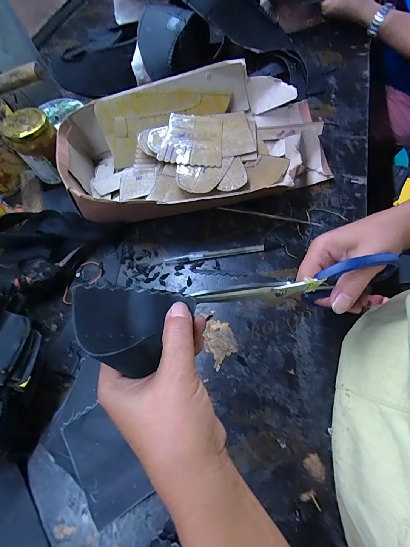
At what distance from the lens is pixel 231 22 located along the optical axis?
0.51m

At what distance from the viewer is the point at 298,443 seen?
0.982ft

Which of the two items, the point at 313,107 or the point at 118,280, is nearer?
the point at 118,280

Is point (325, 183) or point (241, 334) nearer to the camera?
point (241, 334)

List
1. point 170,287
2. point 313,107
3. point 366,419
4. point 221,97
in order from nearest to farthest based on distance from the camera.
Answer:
1. point 366,419
2. point 170,287
3. point 221,97
4. point 313,107

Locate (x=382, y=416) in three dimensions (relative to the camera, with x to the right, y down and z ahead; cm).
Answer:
(14.3, 11.3, 23.7)

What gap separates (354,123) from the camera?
45.3 centimetres

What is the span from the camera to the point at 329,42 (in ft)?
1.81

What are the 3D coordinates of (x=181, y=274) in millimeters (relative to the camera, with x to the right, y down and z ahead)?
(-29, 0, 395)

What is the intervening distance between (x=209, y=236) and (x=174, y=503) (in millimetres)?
300

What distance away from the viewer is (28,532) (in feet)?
0.99

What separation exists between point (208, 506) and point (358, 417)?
0.502 ft

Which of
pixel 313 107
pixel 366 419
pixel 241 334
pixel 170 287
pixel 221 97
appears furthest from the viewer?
pixel 313 107

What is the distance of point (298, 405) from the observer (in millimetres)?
313

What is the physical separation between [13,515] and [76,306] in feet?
0.79

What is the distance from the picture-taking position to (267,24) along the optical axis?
519mm

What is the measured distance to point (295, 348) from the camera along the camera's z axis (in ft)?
1.10

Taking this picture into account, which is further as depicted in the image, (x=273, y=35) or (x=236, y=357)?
(x=273, y=35)

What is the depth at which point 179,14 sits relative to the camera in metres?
0.47

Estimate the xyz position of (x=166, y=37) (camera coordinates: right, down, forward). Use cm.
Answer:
(-6.2, -38.4, 46.0)

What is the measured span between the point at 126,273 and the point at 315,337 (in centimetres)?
25.2

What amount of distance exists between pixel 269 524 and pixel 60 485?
0.22m

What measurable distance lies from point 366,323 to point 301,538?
0.670ft
